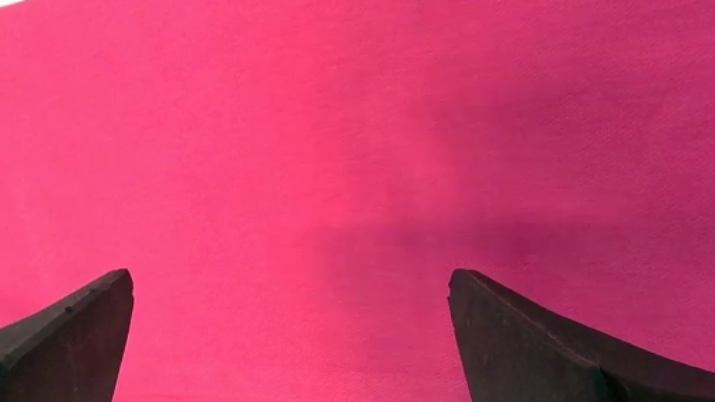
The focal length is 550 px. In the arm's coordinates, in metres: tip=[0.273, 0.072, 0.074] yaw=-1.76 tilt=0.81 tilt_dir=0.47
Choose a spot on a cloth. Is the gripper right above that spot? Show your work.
Cloth: at (445, 65)
Spot straight below the gripper: (401, 216)
Offset right in the picture: about 0.015 m
Offset up in the picture: about 0.057 m
Picture right, in the arm's axes = (cos(yaw), sin(yaw)) = (cos(-1.76), sin(-1.76)) = (-0.188, -0.982)
Picture up, in the arm's axes = (-sin(yaw), cos(yaw)) = (0.982, -0.188)
Move = offset right * picture right + offset up * picture up = 0.015 * (-0.188, -0.982) + 0.057 * (0.982, -0.188) = (0.053, -0.025) m
New position = tip + move = (0.273, 0.072) + (0.053, -0.025) = (0.326, 0.047) m
Length of the move = sqrt(0.053^2 + (-0.025)^2) = 0.059 m
Lined up (within 0.02 m)? 0.059 >= 0.02, so no
